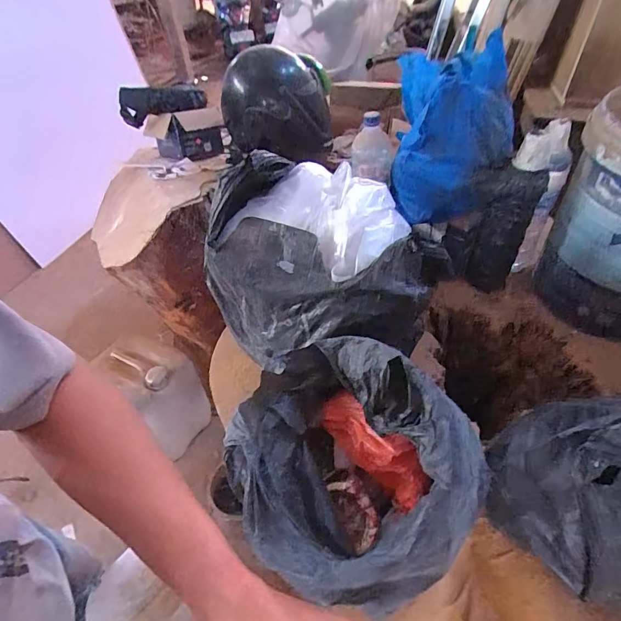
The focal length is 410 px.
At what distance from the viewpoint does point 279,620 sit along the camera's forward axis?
26.2cm

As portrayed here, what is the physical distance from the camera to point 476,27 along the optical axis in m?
1.996

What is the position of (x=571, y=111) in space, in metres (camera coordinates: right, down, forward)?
(0.855, -0.650, 1.329)

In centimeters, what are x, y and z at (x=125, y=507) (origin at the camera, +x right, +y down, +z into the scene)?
(-12.9, 13.8, 28.4)

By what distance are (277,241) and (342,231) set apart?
0.097 meters

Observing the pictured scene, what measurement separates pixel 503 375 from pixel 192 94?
105.1cm

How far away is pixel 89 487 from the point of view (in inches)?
11.56

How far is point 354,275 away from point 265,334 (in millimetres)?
186

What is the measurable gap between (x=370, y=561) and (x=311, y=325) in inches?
12.02

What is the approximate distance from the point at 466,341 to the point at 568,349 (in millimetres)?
193

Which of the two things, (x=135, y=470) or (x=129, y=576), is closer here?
(x=135, y=470)

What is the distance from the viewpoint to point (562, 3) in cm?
127.8

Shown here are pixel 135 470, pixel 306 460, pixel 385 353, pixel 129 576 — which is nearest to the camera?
pixel 135 470

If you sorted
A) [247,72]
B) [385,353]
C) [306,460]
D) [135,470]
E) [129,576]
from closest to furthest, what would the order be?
[135,470]
[385,353]
[306,460]
[129,576]
[247,72]

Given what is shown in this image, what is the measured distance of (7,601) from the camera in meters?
0.313

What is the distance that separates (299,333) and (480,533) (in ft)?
1.264

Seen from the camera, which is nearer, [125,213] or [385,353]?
[385,353]

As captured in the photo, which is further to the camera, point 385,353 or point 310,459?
point 310,459

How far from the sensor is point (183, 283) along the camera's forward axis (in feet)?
3.515

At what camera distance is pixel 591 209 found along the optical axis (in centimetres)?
67.0

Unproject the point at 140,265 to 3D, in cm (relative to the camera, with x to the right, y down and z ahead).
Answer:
(-39.6, -10.5, 94.4)

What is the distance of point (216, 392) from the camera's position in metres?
0.742

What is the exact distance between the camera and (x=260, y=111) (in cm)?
100.4
